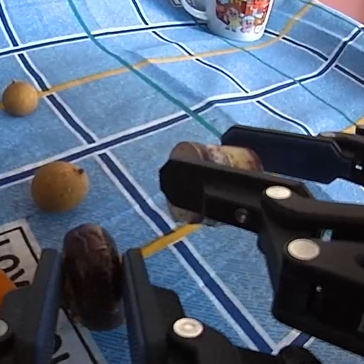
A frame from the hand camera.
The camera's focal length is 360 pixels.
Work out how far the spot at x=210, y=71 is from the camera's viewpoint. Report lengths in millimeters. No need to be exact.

319mm

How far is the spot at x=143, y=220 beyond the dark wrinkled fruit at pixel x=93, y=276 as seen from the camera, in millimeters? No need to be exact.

72mm

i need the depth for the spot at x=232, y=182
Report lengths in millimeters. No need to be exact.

115mm

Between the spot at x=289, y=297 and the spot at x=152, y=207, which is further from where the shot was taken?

the spot at x=152, y=207

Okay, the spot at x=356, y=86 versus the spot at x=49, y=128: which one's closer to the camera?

the spot at x=49, y=128

